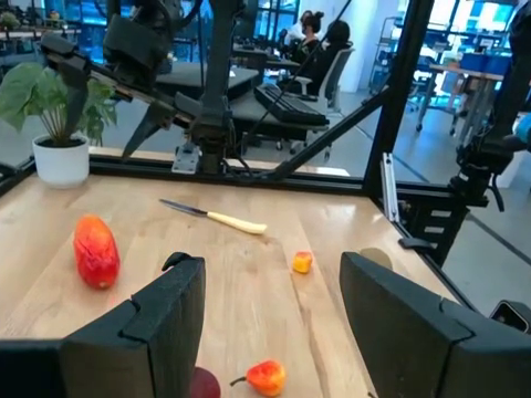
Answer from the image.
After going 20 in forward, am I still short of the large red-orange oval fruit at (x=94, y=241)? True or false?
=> False.
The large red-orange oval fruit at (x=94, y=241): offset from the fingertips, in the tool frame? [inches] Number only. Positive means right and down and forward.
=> (-7.4, 5.5, 11.8)
